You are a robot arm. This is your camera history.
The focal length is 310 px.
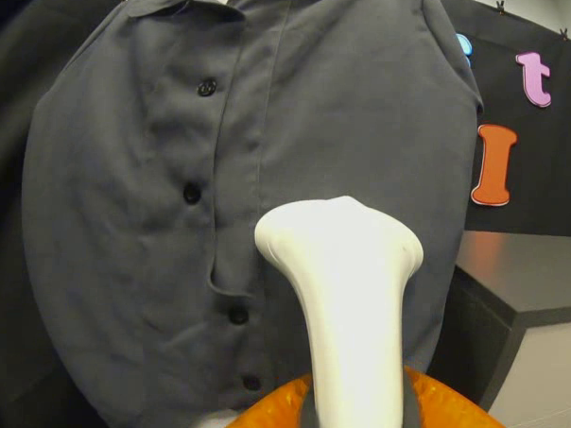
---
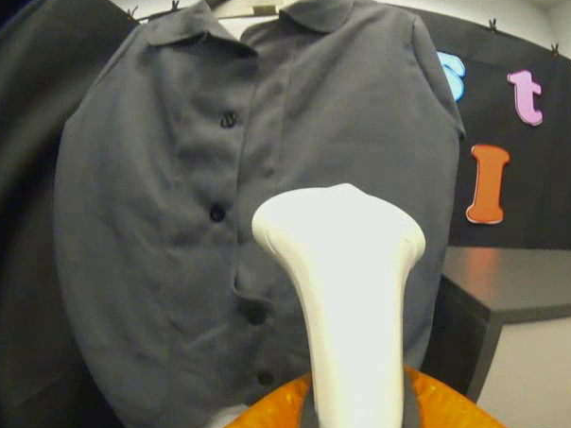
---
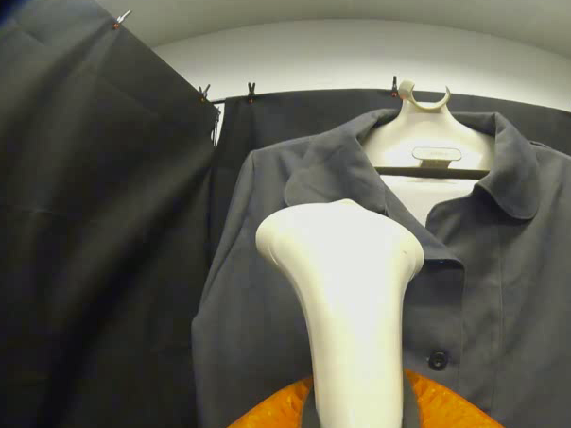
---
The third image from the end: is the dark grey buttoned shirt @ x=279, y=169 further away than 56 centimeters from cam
no
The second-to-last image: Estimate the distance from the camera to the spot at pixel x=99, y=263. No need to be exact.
29 centimeters
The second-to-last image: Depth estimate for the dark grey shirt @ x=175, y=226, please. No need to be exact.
29 centimeters
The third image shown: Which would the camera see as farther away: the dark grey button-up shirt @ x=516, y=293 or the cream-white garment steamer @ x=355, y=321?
the dark grey button-up shirt
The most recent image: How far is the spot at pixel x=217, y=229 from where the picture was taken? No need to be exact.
118 centimeters
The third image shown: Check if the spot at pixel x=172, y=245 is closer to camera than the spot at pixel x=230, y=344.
no
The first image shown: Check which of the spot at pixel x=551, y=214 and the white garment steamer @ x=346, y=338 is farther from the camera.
the spot at pixel x=551, y=214
